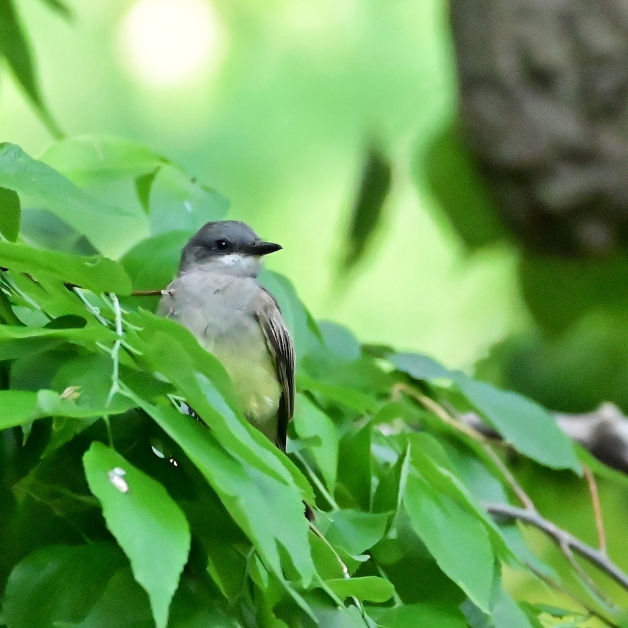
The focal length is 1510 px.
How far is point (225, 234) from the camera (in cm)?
73.6
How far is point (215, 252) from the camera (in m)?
0.735
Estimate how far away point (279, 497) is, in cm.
46.2
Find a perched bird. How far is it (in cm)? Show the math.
Position in the image: (236, 320)
Edges: (203, 228), (283, 450)
Apparent span = √((283 - 203)² + (450 - 228)²) = 236 px
Real span ≈ 10.6 cm
Distance from the camera = focal length × real span / apparent span = 1510 × 10.6 / 236 = 67.8 cm
